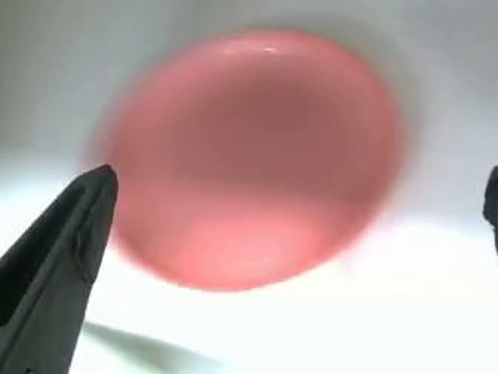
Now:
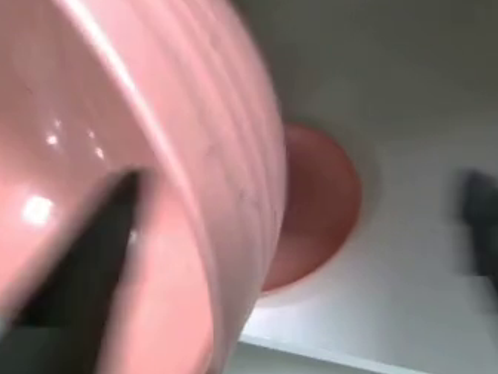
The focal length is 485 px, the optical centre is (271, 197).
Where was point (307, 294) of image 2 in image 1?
[320, 293]
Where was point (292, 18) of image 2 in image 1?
out of view
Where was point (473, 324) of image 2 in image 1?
out of view
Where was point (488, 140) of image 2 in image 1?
out of view
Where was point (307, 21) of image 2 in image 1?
out of view
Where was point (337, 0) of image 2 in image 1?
out of view
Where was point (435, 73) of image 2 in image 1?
out of view
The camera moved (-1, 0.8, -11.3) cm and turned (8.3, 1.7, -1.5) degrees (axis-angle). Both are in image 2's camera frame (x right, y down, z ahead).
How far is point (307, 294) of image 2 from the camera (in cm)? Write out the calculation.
Match in image 1: (320, 293)
Lens distortion: small
Corrected for the turn = (320, 293) rotated by (-8.3, -1.7, 1.5) degrees = (304, 369)
Shift in y = 369 − 294 = 75 px
Pixels from centre = 369 − 197 = 172 px
Depth = (focal length × move down − pixels from centre × move ahead) ÷ shift = (485 × 0.8 − 172 × (-11.3)) ÷ 75 = (388 − (-1943.6)) ÷ 75 = 2331.6 ÷ 75 = 31.1 cm
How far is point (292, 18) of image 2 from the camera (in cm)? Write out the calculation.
Match in image 1: out of view, so can't triangulate
Depth by eye ≈ 48.8 cm
